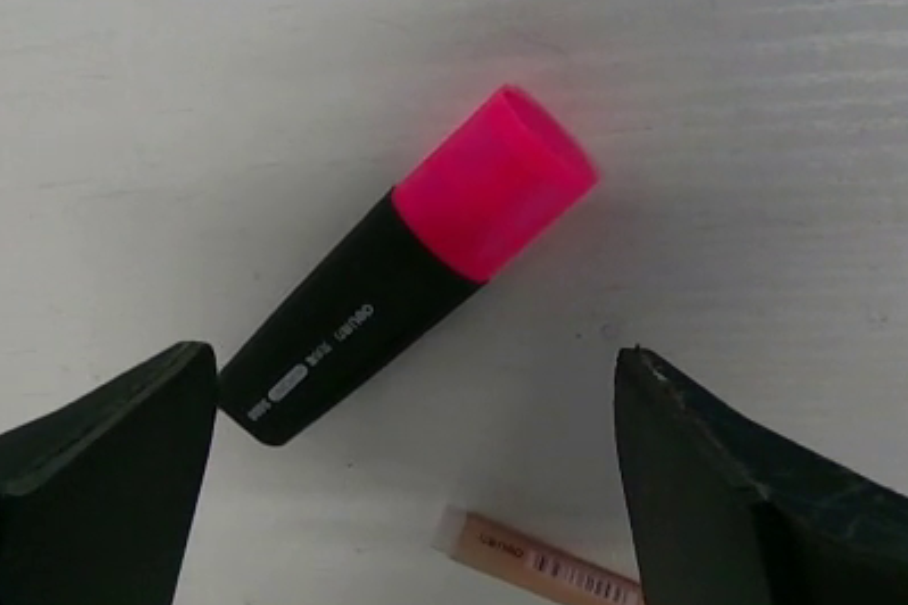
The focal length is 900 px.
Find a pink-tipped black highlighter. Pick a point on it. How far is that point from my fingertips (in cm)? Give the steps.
Where the fingertips would meet: pixel (410, 366), depth: about 14.9 cm
Pink-tipped black highlighter: pixel (508, 171), depth: about 16.7 cm
Ahead = object depth - fingertip depth = 16.7 - 14.9 = 1.8 cm
Right of the fingertips: about 1.8 cm
Down from the fingertips: about -3.4 cm
Distance = sqrt(ahead^2 + right^2 + down^2) = sqrt(1.8^2 + 1.8^2 + (-3.4)^2) = 4.2 cm
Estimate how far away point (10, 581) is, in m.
0.08
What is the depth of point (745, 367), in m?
0.19
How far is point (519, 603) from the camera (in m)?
0.24
